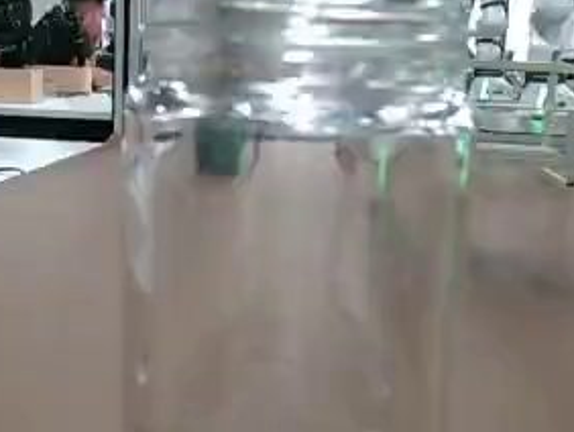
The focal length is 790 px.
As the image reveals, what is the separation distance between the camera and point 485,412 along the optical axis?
1.148 feet

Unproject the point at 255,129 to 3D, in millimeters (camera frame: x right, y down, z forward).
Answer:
(-4, -12, 105)

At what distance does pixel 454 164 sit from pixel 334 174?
0.018 metres

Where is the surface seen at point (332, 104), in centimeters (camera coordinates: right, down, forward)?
(0.6, -1.5, 10.6)

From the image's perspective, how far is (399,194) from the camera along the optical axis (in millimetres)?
110

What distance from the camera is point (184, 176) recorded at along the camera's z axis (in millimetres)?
109

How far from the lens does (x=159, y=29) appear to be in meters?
0.106

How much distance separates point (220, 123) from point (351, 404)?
46mm

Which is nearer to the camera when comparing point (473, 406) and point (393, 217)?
point (393, 217)

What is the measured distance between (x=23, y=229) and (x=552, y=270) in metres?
0.427

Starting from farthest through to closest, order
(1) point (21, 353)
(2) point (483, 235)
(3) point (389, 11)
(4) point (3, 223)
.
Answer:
(2) point (483, 235), (4) point (3, 223), (1) point (21, 353), (3) point (389, 11)

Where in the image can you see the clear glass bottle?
(285, 333)

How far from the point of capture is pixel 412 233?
11.2cm

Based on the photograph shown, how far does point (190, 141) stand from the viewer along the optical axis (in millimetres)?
107

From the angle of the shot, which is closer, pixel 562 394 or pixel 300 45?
pixel 300 45

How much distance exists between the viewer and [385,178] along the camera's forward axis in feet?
0.356

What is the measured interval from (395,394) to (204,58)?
5.7 centimetres

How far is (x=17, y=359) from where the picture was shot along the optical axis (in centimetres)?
38.1
